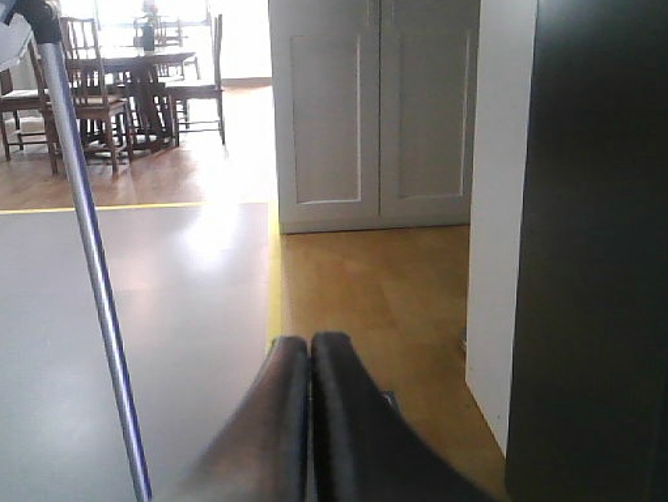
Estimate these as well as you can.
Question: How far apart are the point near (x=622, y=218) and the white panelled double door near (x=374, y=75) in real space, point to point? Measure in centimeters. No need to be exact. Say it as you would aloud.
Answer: One hundred eighty-seven centimetres.

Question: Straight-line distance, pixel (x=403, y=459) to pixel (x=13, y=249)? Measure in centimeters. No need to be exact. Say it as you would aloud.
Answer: Three hundred three centimetres.

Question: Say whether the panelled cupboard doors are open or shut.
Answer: Shut

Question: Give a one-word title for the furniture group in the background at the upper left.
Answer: Dining

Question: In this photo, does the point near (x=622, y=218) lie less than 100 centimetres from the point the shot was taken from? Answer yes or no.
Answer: Yes.

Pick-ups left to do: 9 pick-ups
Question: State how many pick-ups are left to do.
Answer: There are 9 pick-ups left to do.

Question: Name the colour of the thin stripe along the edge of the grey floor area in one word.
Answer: Yellow

